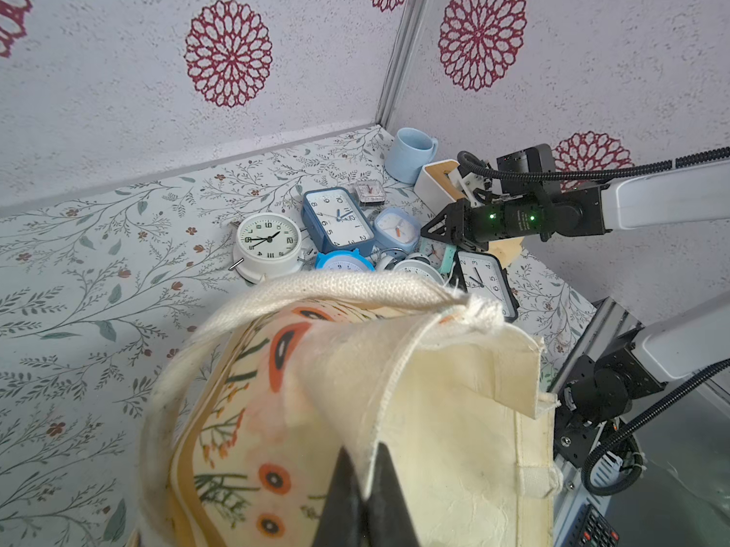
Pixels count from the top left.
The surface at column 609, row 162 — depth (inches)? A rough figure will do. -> 25
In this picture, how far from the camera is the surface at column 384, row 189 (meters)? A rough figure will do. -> 0.74
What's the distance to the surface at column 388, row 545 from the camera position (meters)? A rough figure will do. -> 0.06
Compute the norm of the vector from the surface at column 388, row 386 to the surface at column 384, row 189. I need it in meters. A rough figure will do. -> 0.69
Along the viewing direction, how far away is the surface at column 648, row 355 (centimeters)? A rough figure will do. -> 40
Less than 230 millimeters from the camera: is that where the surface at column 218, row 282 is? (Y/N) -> N
